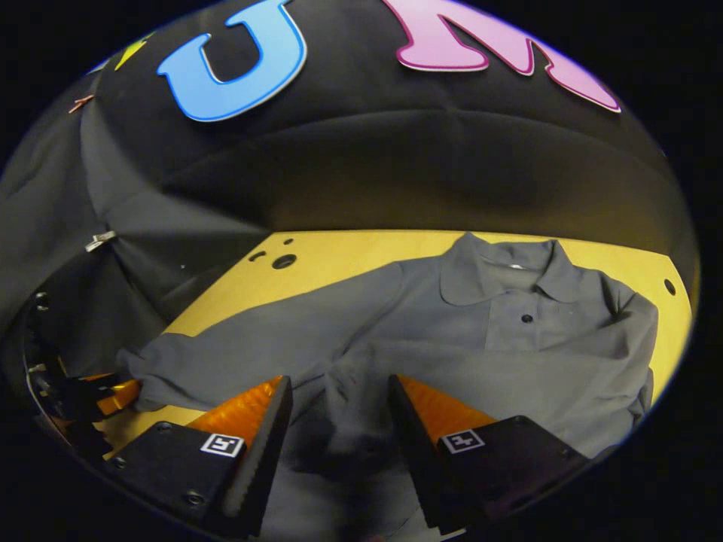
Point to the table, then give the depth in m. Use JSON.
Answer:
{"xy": [361, 256], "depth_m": 0.436}

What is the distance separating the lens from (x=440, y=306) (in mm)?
303

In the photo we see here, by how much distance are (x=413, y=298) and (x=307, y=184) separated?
1.007 feet

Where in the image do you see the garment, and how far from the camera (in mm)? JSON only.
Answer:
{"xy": [452, 339], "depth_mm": 250}

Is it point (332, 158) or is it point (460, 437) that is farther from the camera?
point (332, 158)

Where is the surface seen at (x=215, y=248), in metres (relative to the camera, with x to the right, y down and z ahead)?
(-0.398, -0.073, 0.574)

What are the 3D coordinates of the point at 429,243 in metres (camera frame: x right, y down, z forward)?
(0.125, -0.057, 0.426)

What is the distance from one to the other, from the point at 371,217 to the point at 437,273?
0.664 ft

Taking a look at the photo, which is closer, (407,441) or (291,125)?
(407,441)

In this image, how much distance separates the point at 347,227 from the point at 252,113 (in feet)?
1.103

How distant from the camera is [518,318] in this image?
0.246 m

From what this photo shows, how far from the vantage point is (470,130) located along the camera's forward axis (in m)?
0.268

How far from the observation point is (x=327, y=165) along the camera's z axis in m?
0.379

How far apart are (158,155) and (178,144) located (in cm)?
9.6

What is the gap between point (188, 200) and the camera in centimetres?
48.5

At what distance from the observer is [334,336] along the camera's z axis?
0.954ft

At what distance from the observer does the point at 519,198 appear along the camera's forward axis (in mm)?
333

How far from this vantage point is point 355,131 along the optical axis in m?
0.310

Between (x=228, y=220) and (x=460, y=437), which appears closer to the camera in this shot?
(x=460, y=437)
